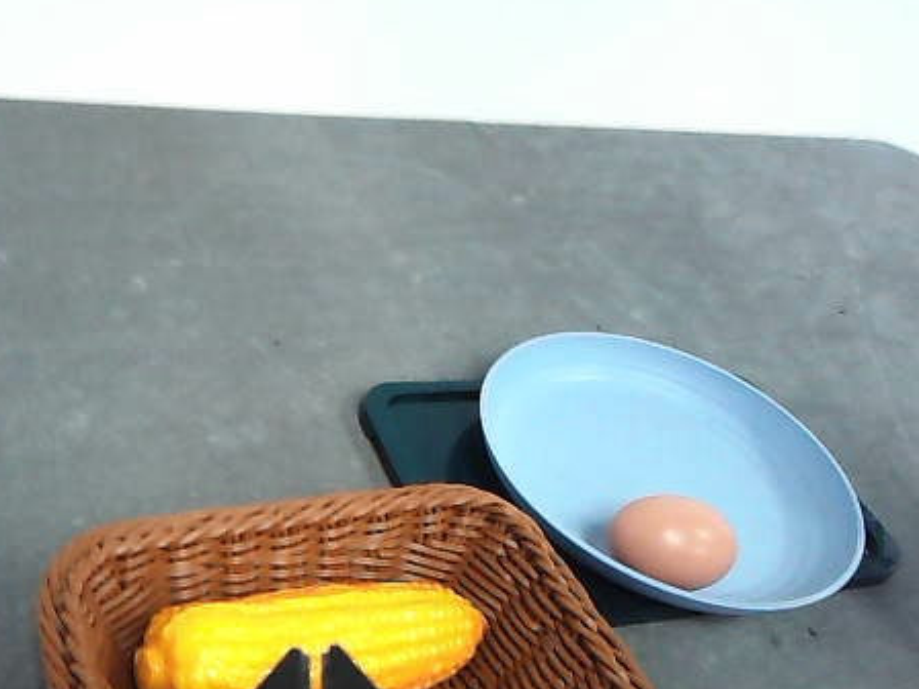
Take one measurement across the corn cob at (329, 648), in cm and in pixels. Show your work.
Physical size ≈ 13.5 cm
Opposite edges: (135, 676), (483, 626)
Size in pixels = √((483 − 135)² + (676 − 626)²) = 352 px
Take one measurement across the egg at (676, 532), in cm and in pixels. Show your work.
Physical size ≈ 4.4 cm
Opposite edges: (660, 581), (688, 497)
Size in pixels = √((688 − 660)² + (581 − 497)²) = 89 px
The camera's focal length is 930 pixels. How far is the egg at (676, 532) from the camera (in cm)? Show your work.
Distance from the camera = focal length × physical size ÷ size in pixels = 930 × 4.4 ÷ 89 = 46.0 cm
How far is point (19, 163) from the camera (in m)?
0.63
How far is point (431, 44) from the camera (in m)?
0.78
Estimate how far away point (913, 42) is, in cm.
96.0
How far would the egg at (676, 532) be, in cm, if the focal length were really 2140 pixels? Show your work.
Distance from the camera = focal length × physical size ÷ size in pixels = 2140 × 4.4 ÷ 89 = 105.8 cm
